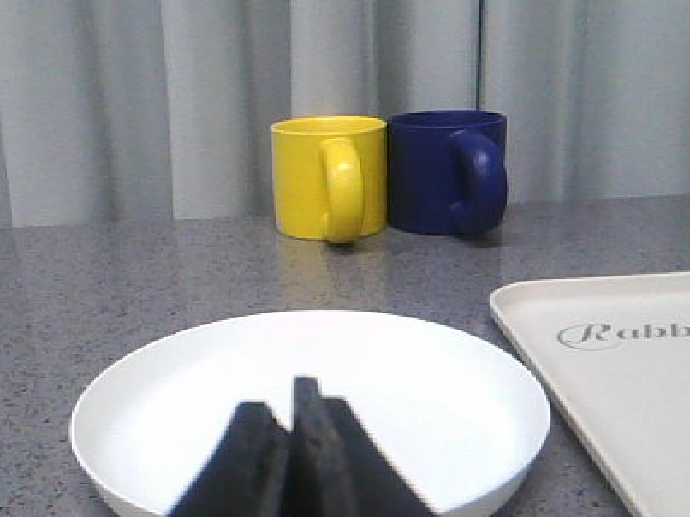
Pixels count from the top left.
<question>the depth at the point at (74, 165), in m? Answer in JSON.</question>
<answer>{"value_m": 0.689}</answer>
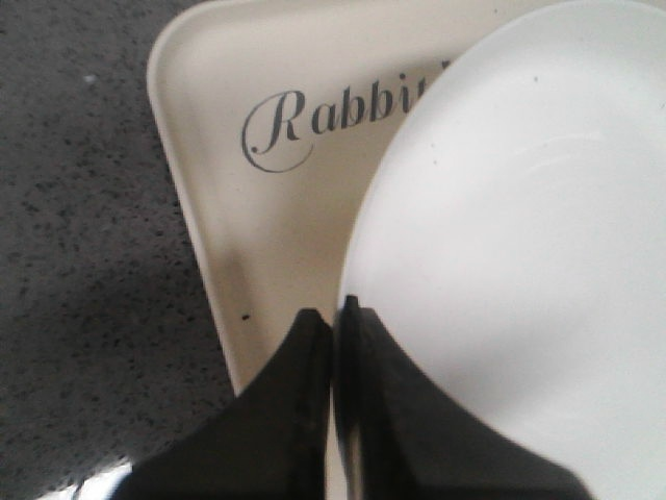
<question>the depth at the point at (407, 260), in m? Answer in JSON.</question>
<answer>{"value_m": 0.150}</answer>
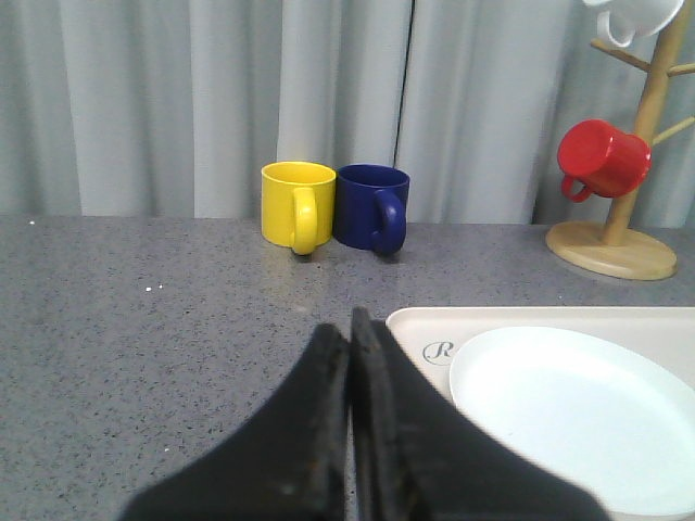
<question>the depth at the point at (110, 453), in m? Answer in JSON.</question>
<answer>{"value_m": 0.335}</answer>
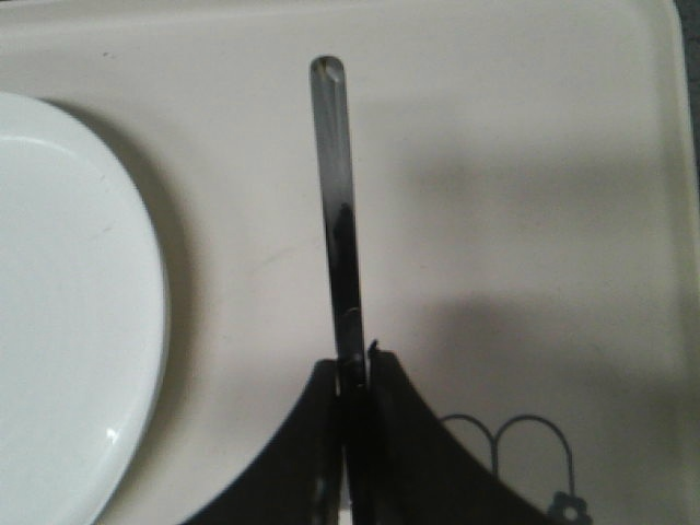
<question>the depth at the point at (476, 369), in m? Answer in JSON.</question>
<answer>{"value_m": 0.178}</answer>
